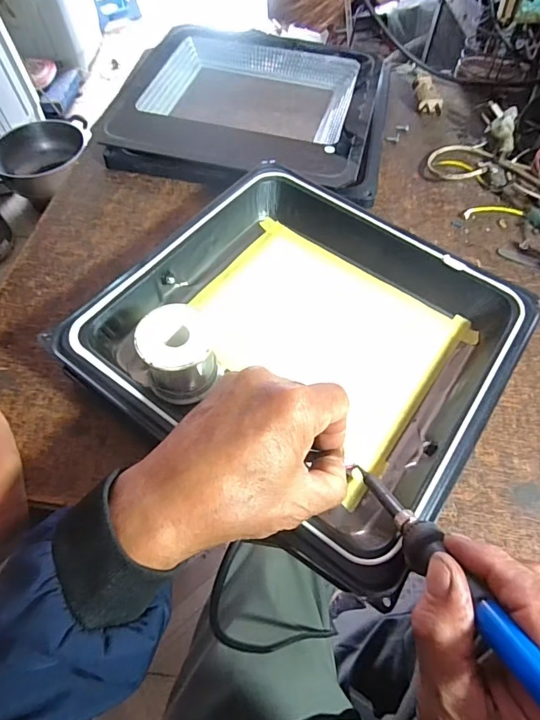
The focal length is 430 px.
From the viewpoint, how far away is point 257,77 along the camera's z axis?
53.7 cm

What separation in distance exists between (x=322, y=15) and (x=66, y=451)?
6.701 ft

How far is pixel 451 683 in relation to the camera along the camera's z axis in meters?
0.172

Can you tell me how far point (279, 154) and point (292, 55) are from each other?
19.8cm

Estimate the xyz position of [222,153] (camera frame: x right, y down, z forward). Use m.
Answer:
(-0.047, -0.206, 0.431)

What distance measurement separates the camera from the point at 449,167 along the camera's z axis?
0.468m

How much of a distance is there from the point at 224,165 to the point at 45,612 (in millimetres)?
387

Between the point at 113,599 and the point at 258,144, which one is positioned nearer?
the point at 113,599

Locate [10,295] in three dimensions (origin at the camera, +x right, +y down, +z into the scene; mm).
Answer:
(-215, -53, 358)

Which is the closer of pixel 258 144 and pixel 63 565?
pixel 63 565

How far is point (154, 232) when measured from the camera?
404 mm

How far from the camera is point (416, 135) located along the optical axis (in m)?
0.496

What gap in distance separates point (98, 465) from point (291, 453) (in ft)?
0.500

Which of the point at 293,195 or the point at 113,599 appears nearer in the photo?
the point at 113,599

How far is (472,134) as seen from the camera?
1.618 feet

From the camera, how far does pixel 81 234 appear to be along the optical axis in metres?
0.398

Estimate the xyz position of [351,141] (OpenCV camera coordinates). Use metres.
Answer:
(0.083, -0.222, 0.440)

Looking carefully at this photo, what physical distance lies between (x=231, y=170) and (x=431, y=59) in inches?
32.94

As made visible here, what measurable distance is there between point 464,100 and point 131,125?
402 mm

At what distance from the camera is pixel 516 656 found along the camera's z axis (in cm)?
16.1

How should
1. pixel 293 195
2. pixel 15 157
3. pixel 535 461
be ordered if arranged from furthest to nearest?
pixel 15 157
pixel 293 195
pixel 535 461

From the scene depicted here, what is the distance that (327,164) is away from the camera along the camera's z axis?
1.380ft

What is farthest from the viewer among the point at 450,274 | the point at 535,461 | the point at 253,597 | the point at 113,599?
the point at 253,597
